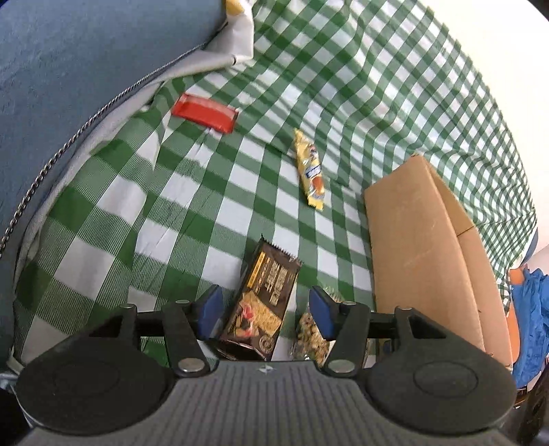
Prompt: Does the yellow snack bar @ (311, 172) appear deeper in the image than the red packet @ (205, 112)?
Response: Yes.

Prompt: Does the spot at pixel (310, 48) or the open cardboard box @ (412, 240) sit farther from the camera?
Response: Looks like the spot at pixel (310, 48).

Prompt: What's the depth to the round puffed-grain cake @ (309, 340), in inches?
Response: Somewhere near 7.9 inches.

Prompt: From the camera's point of view, which is nearer: the green checked cloth @ (192, 206) or the spot at pixel (446, 122)?
Response: The green checked cloth @ (192, 206), it seems.

Prompt: Which has the larger distance to the camera, the spot at pixel (399, 259) or the black cracker packet @ (264, 295)?
Response: I think the spot at pixel (399, 259).

Prompt: Distance of the spot at pixel (61, 264) from camera < 2 inches?
Response: No.

